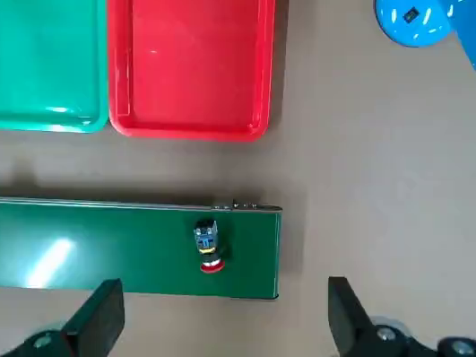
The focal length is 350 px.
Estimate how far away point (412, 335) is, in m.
0.66
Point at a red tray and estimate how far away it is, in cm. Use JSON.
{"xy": [191, 3], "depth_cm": 56.5}
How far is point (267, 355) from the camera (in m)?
0.68
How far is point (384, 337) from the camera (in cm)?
9.3
